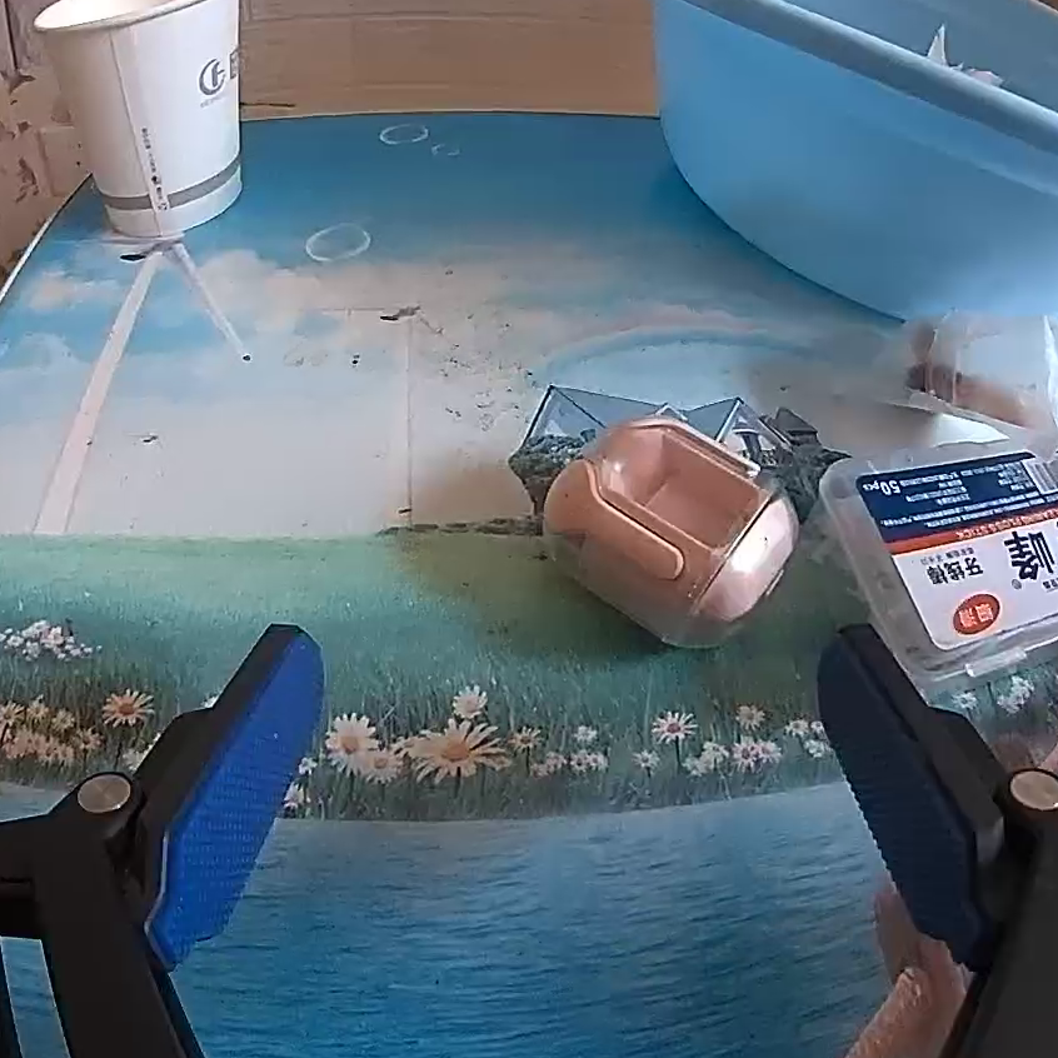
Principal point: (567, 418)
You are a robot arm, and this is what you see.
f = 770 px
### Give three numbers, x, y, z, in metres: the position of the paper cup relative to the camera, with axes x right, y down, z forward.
(-0.129, -0.103, 0.197)

